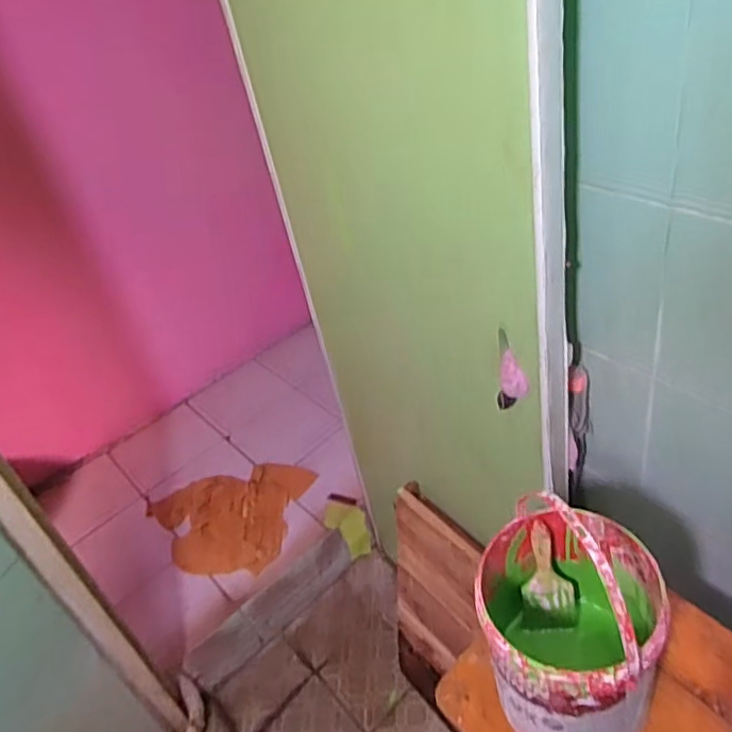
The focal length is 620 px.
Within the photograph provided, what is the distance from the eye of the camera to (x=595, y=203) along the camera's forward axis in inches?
28.00

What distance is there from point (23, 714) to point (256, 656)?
71.0cm

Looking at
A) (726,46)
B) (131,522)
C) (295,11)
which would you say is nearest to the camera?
(726,46)

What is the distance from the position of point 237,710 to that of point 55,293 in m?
1.536

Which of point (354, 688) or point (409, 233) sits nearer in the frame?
point (409, 233)

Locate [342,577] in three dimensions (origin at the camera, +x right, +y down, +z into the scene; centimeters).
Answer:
(-5.5, 60.8, 195.4)

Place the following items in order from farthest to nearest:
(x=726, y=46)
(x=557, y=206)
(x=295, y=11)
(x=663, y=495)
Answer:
(x=663, y=495) → (x=295, y=11) → (x=557, y=206) → (x=726, y=46)

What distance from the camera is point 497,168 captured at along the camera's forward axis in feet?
2.189

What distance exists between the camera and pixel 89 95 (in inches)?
84.63

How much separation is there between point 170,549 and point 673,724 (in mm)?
1747

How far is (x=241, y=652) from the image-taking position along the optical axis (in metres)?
1.881

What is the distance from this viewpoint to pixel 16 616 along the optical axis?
1.196 metres

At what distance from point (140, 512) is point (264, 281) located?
101.4 centimetres

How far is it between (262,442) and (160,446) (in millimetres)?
424

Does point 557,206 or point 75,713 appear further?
point 75,713

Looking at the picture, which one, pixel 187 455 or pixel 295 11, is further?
pixel 187 455

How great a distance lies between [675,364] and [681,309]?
0.299 ft

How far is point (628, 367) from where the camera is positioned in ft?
2.732

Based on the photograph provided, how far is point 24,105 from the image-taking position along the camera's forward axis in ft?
6.852

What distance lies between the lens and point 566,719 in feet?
2.142

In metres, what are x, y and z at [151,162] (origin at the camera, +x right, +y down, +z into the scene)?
(-0.787, -0.766, 2.351)

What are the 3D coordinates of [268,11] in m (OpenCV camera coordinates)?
(-0.141, -0.515, 0.869)

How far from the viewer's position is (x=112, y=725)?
1.475 meters
